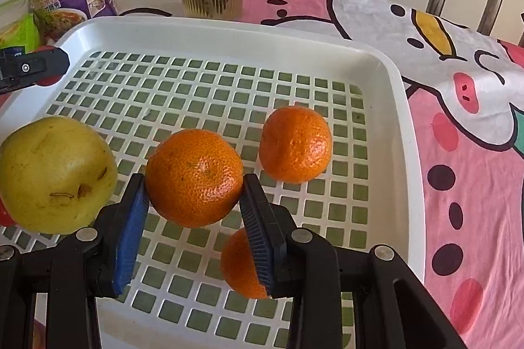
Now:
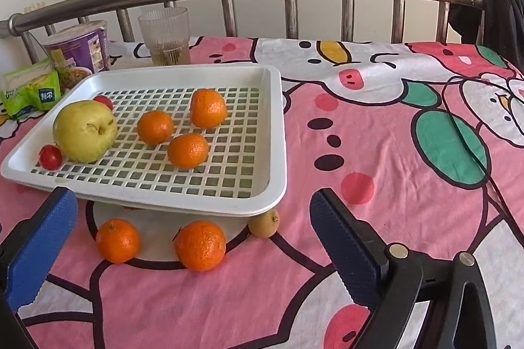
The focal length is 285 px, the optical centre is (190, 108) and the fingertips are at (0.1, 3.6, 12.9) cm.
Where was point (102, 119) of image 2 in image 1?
[83, 171]
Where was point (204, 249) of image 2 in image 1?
out of view
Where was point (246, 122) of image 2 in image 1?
[351, 169]
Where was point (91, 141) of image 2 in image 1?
[63, 216]
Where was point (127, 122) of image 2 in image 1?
[138, 128]
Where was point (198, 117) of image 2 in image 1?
[282, 166]
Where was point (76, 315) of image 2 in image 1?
out of view
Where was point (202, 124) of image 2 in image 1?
[283, 177]
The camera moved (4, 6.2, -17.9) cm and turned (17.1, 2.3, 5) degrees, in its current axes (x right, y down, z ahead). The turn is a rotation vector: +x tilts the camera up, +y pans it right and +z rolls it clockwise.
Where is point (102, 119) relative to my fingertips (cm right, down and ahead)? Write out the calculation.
In image 1: (83, 171)
Lens distortion: small
Corrected for the turn = (83, 171) rotated by (-17.1, -2.3, -5) degrees = (66, 283)
Shift in y = 283 - 119 = 164 px
Pixels from centre = 283 - 108 = 175 px
Depth = (focal length * move down - pixels from centre * move ahead) / shift = (285 * 6.2 - 175 * (-17.9)) / 164 = (1767 - (-3132.5)) / 164 = 4899.5 / 164 = 29.9 cm
Right of the camera ≈ -9.6 cm
Down from the camera ≈ 1.2 cm
From the fingertips = (right, down, depth) - fingertips = (-9.6, 1.2, 29.9) - (0.1, 3.6, 12.9) = (-9.7, -2.4, 17.0) cm
Would the fingertips close on that exact spot? no
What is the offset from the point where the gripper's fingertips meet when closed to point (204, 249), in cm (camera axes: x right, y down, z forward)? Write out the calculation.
In image 1: out of view, so can't triangulate
Depth ≈ 18.2 cm
Right of the camera ≈ 0.9 cm
Down from the camera ≈ 9.8 cm
From the fingertips = (right, down, depth) - fingertips = (0.9, 9.8, 18.2) - (0.1, 3.6, 12.9) = (0.8, 6.2, 5.3) cm
Would the fingertips close on that exact spot? no
